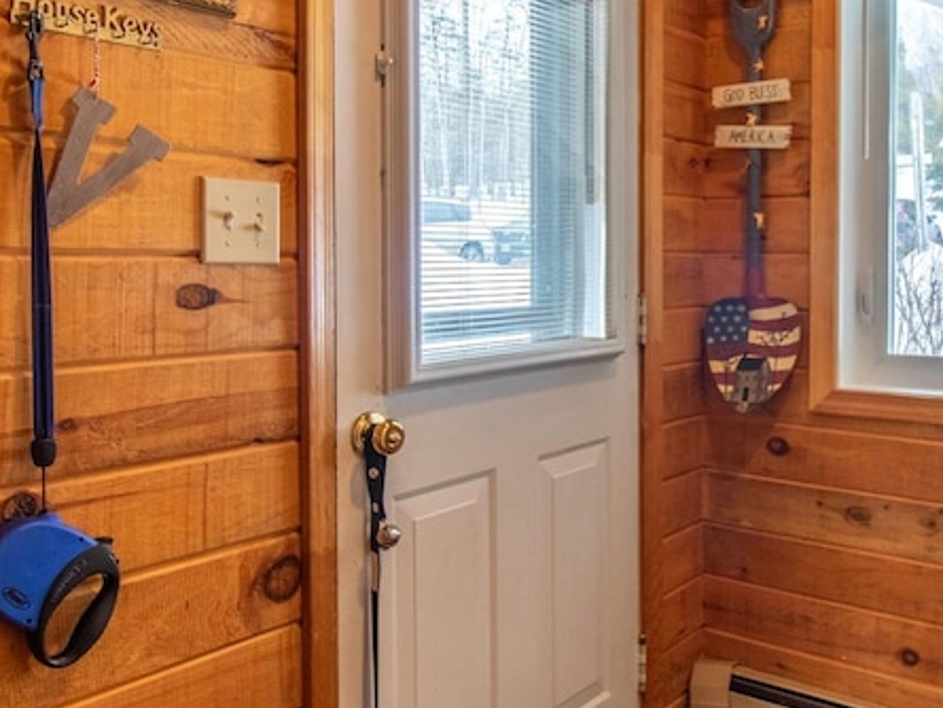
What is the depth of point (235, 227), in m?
1.363
